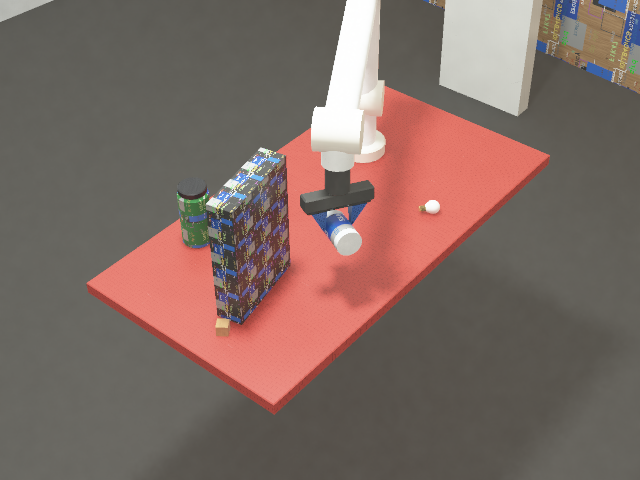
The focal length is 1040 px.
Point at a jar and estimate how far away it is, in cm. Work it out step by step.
Position in the image: (193, 211)
Endpoints: (193, 177), (193, 247)
Size in the image = 247 - 177 = 70 px
Real size ≈ 15.5 cm
Depth = focal length × real size / size in the image = 1040 × 15.5 / 70 = 230.3 cm
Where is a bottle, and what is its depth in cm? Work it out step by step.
Position in the image: (342, 233)
Endpoints: (327, 214), (355, 251)
Size in the image = √((355 - 327)² + (251 - 214)²) = 46 px
Real size ≈ 9.5 cm
Depth = focal length × real size / size in the image = 1040 × 9.5 / 46 = 214.8 cm
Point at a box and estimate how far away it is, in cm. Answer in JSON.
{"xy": [249, 234], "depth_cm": 196.6}
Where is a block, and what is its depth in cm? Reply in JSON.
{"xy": [222, 327], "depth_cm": 202.3}
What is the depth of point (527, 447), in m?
2.893
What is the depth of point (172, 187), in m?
3.806
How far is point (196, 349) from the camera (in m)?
2.013
